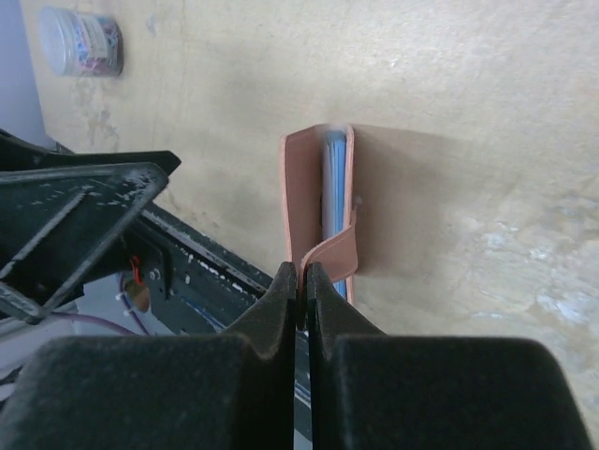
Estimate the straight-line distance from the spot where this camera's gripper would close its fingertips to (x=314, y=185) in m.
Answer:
0.061

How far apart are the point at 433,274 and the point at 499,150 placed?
78mm

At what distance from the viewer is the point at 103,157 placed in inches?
9.72

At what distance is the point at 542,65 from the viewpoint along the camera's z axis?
0.156m

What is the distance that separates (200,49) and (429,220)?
0.223m

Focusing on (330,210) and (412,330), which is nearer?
(330,210)

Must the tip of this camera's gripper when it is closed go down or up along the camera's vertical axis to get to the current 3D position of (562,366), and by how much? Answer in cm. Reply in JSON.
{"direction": "down", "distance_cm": 5.3}

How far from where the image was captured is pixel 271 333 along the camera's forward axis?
7.8 cm

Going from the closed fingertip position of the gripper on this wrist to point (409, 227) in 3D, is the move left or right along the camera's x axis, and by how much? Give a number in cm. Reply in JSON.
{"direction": "right", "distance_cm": 6.3}

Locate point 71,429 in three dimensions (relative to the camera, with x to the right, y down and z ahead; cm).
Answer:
(-1.9, 1.6, 2.9)

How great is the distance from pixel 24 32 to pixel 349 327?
0.688 meters

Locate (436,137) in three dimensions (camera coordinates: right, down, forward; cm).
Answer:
(6.9, -4.9, 19.3)

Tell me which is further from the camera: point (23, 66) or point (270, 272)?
point (23, 66)

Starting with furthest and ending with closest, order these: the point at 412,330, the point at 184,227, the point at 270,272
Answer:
the point at 184,227
the point at 270,272
the point at 412,330

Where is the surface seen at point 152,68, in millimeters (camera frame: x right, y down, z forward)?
(-144, -151, 342)

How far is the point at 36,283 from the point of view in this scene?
162mm

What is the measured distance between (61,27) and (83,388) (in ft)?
1.340

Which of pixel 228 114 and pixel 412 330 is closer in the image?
pixel 412 330

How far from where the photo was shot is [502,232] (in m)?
0.185

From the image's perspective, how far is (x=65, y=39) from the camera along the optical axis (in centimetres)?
33.1

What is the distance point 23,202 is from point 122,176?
0.134 feet

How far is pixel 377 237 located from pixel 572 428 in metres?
0.207

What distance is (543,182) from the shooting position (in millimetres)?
167

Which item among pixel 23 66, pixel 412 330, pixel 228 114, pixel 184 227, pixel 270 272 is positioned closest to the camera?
pixel 412 330

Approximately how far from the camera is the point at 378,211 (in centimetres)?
22.9

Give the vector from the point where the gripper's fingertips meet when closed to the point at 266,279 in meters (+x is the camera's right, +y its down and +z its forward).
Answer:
(-0.033, 0.028, 0.173)

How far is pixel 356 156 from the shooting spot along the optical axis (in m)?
0.228
